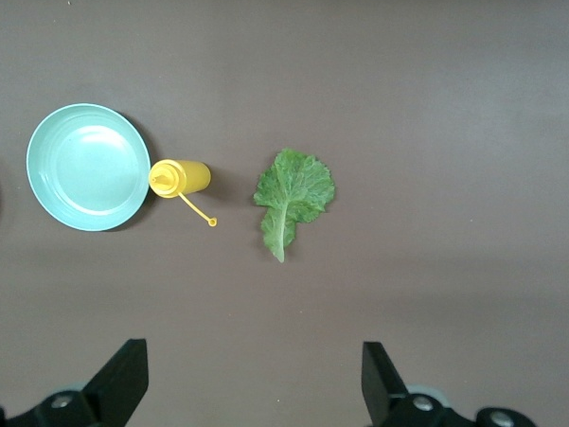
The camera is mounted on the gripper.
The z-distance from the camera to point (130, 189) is 59cm.
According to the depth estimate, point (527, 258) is 59cm from the camera.
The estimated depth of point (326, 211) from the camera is 59cm.
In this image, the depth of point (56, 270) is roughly 62cm.
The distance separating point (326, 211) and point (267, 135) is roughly 15cm.
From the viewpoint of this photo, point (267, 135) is 58cm away.
